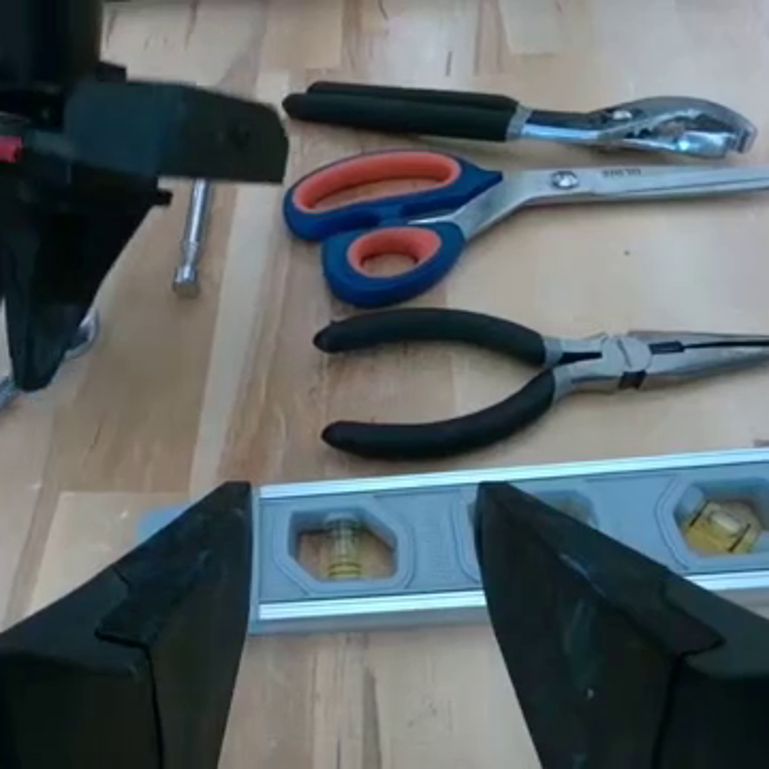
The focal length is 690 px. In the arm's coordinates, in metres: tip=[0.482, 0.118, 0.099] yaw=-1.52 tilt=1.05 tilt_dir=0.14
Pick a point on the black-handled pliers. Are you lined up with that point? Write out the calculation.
Black-handled pliers: pixel (637, 359)
Spot straight below the gripper: (395, 683)
Error right in the picture ~ 0.087 m
Error up in the picture ~ 0.094 m
Picture right, in the arm's axes = (cos(yaw), sin(yaw)) = (cos(-1.52), sin(-1.52)) = (0.051, -0.999)
Picture up, in the arm's axes = (-sin(yaw), cos(yaw)) = (0.999, 0.051)
Move = error right * picture right + error up * picture up = 0.087 * (0.051, -0.999) + 0.094 * (0.999, 0.051) = (0.098, -0.082) m
Target = tip + move = (0.482, 0.118) + (0.098, -0.082) = (0.580, 0.036) m
Distance to move = sqrt(0.098**2 + (-0.082)**2) = 0.128 m
Lined up (within 0.02 m)? 0.128 >= 0.02, so no
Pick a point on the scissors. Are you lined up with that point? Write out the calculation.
Scissors: pixel (419, 225)
Spot straight below the gripper: (395, 683)
Error right in the picture ~ 0.023 m
Error up in the picture ~ 0.163 m
Picture right, in the arm's axes = (cos(yaw), sin(yaw)) = (cos(-1.52), sin(-1.52)) = (0.051, -0.999)
Picture up, in the arm's axes = (-sin(yaw), cos(yaw)) = (0.999, 0.051)
Move = error right * picture right + error up * picture up = 0.023 * (0.051, -0.999) + 0.163 * (0.999, 0.051) = (0.164, -0.015) m
Target = tip + move = (0.482, 0.118) + (0.164, -0.015) = (0.646, 0.103) m
Distance to move = sqrt(0.164**2 + (-0.015)**2) = 0.165 m
Lined up (within 0.02 m)? 0.165 >= 0.02, so no
